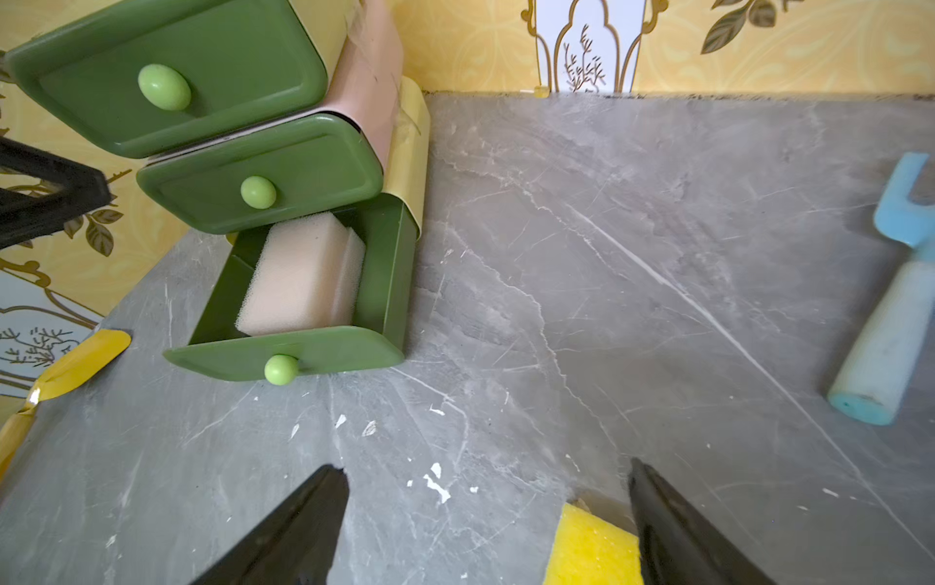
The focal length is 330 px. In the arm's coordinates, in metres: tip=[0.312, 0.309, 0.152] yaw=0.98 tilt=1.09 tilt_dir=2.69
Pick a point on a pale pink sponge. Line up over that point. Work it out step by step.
Pale pink sponge: pixel (298, 278)
Spot straight below the gripper: (537, 514)
Error right in the picture: about -0.187 m
Error up in the picture: about 0.162 m
Picture right, in the arm's axes = (cos(yaw), sin(yaw)) = (cos(0.98), sin(0.98)) = (0.557, 0.830)
Picture up, in the arm's axes = (-sin(yaw), cos(yaw)) = (-0.830, 0.557)
Move = error right * picture right + error up * picture up = -0.187 * (0.557, 0.830) + 0.162 * (-0.830, 0.557) = (-0.239, -0.065) m
Goal = tip + move = (0.312, 0.309) + (-0.239, -0.065) = (0.073, 0.244) m
Distance to move = sqrt((-0.239)^2 + (-0.065)^2) = 0.248 m
Lined up already (within 0.02 m)? 0.248 >= 0.02, so no
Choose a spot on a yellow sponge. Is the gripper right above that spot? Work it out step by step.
Yellow sponge: pixel (591, 551)
Spot straight below the gripper: (537, 514)
Error right in the picture: about 0.030 m
Error up in the picture: about -0.017 m
Picture right, in the arm's axes = (cos(yaw), sin(yaw)) = (cos(0.98), sin(0.98)) = (0.557, 0.830)
Picture up, in the arm's axes = (-sin(yaw), cos(yaw)) = (-0.830, 0.557)
Move = error right * picture right + error up * picture up = 0.030 * (0.557, 0.830) + (-0.017) * (-0.830, 0.557) = (0.031, 0.015) m
Goal = tip + move = (0.312, 0.309) + (0.031, 0.015) = (0.343, 0.324) m
Distance to move = sqrt(0.031^2 + 0.015^2) = 0.034 m
Lined up (within 0.02 m)? 0.034 >= 0.02, so no
